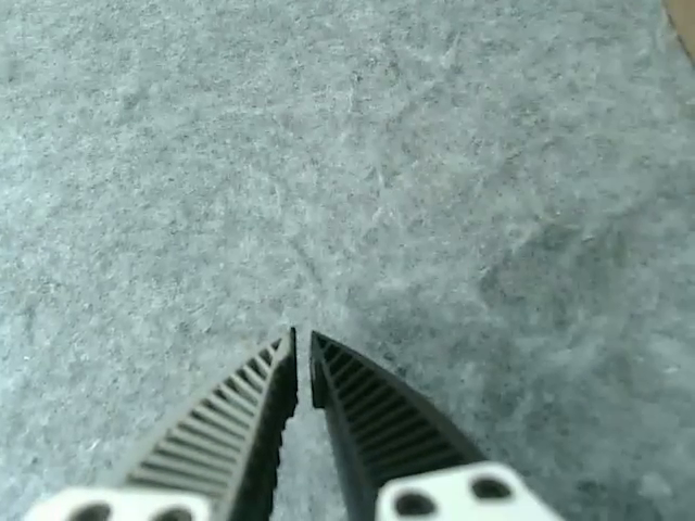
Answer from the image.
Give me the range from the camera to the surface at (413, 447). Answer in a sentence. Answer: Along the camera's viewing axis, the surface at (413, 447) is 88 mm out.
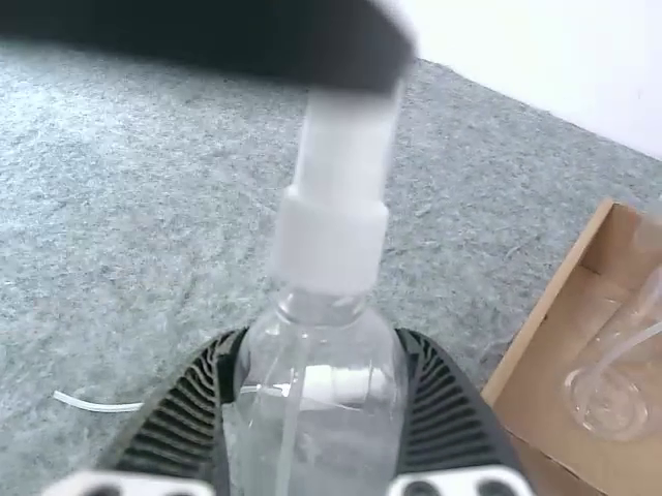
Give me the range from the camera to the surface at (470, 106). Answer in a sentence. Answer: Along the camera's viewing axis, the surface at (470, 106) is 456 mm out.
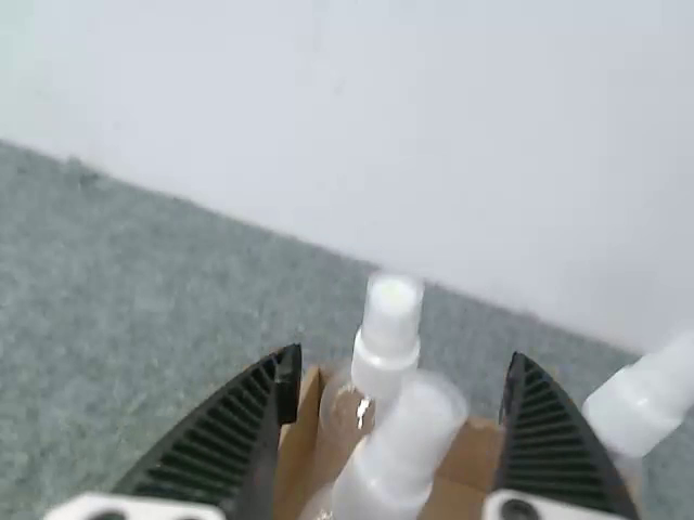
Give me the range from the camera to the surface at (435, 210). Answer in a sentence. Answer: Along the camera's viewing axis, the surface at (435, 210) is 455 mm out.
